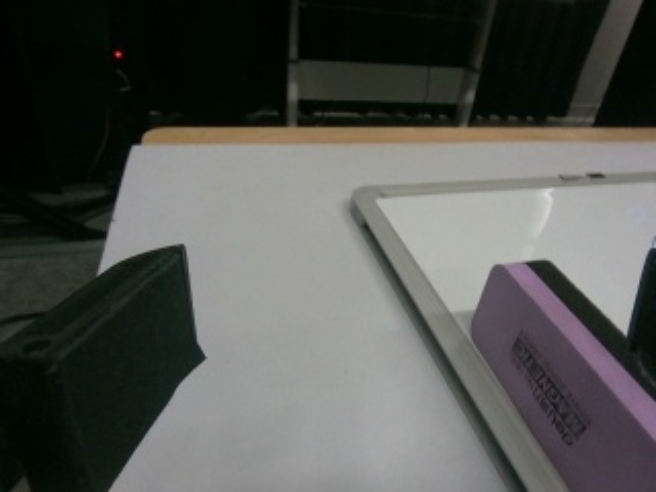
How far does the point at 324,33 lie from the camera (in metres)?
1.686

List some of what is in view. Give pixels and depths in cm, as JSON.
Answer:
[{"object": "eraser", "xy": [581, 390], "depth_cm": 15.5}]

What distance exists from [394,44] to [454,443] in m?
1.832

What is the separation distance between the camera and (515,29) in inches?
86.69

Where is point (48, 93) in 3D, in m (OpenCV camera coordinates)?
(-0.737, -0.404, 1.244)

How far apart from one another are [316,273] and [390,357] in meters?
0.075

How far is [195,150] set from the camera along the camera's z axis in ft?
1.349

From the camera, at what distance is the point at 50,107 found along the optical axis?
1264mm

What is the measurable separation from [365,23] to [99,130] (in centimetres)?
103.1

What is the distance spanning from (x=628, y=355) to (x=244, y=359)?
16.5 centimetres

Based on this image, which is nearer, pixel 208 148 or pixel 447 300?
pixel 447 300

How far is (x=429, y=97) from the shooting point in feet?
6.044

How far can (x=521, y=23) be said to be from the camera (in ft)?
7.180

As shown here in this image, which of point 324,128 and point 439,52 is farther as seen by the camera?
point 439,52

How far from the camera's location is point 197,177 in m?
0.370

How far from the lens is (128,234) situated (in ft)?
0.985

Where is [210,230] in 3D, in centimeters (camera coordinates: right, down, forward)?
(-7.8, -1.0, 30.8)

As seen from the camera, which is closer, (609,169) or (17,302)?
(609,169)
